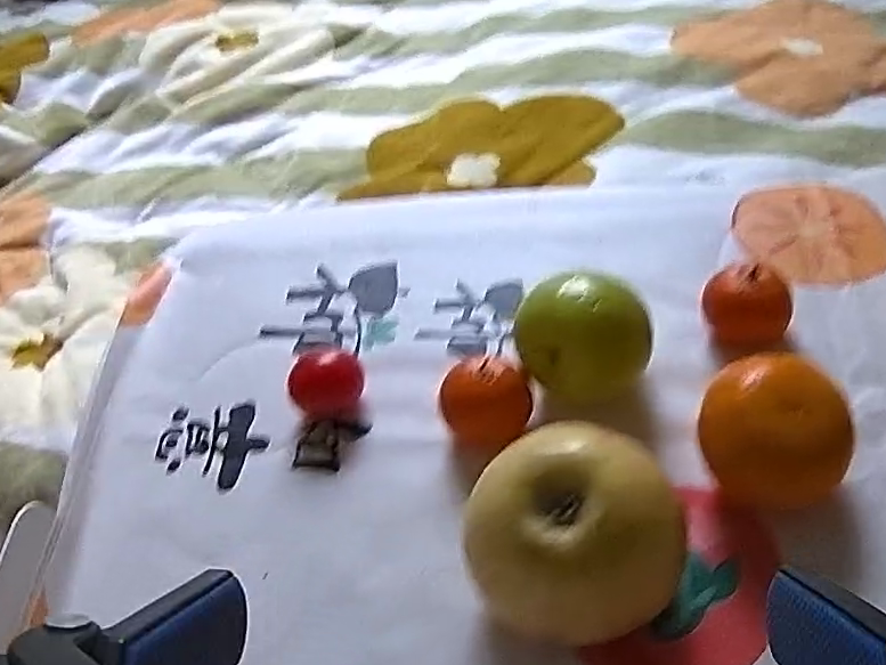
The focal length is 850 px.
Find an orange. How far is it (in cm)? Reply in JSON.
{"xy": [777, 436], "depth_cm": 27.7}
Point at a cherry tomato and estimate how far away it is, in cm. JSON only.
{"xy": [326, 383], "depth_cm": 34.7}
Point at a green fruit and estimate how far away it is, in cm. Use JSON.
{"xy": [579, 327], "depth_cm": 31.8}
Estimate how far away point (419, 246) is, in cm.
42.8
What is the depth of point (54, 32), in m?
1.108
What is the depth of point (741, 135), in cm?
76.3
